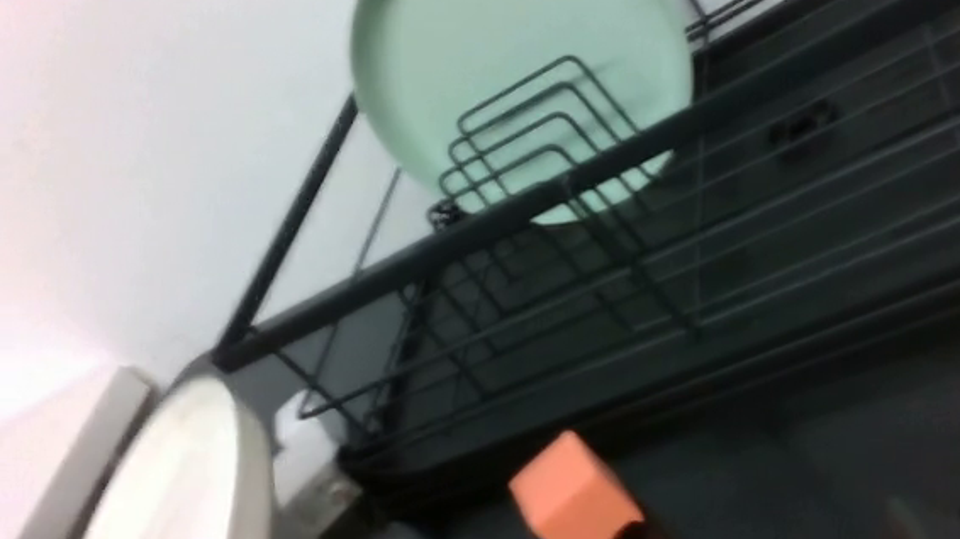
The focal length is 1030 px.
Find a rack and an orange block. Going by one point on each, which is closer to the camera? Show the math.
Rack: at (872, 175), depth ≈ 50.0 cm
Orange block: at (574, 502), depth ≈ 43.5 cm
Depths: 43.5 < 50.0
Closer to the camera: orange block
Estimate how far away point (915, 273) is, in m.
0.43
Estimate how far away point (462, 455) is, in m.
0.52
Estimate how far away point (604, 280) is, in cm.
54.3
